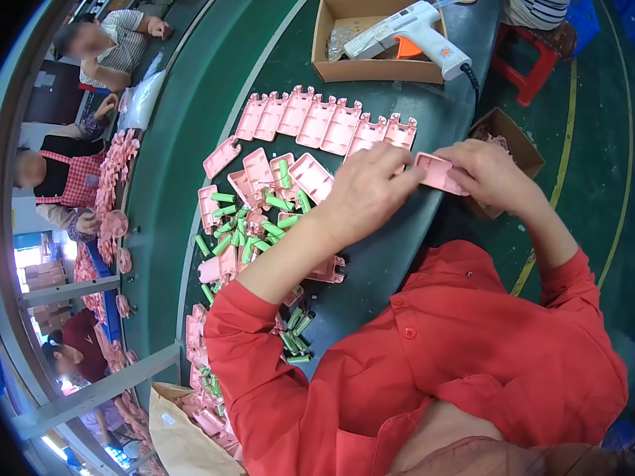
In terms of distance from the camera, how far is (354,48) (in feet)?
1.005

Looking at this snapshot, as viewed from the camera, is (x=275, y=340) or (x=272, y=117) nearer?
(x=275, y=340)

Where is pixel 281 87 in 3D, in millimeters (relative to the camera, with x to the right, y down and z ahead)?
(-74, -283, 398)

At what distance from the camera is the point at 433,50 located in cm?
23.0

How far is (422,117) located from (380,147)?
15.4 centimetres

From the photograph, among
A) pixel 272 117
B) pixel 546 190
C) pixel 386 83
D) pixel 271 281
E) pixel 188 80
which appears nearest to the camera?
pixel 271 281

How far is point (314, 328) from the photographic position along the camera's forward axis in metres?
0.420

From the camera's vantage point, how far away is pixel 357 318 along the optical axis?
39.0 cm

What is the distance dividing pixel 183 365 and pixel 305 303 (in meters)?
0.512

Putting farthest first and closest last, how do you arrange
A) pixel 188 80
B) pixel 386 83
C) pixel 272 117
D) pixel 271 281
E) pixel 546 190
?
pixel 546 190 → pixel 188 80 → pixel 272 117 → pixel 386 83 → pixel 271 281

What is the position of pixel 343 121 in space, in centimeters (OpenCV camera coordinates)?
(3.8, -18.6, 36.0)

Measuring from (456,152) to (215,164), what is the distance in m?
0.432

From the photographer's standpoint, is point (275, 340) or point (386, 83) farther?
point (386, 83)

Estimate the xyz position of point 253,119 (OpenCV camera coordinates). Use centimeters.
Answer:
(-12.6, -22.2, 41.7)

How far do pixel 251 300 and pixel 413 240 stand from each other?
245 millimetres

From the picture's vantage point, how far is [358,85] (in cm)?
35.4

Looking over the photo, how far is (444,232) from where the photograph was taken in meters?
0.447

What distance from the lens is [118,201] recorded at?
2.370 feet

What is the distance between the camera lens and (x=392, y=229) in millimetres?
358

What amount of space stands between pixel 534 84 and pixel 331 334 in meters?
1.474

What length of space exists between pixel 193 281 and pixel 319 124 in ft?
1.423

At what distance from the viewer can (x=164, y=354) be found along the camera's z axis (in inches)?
21.32
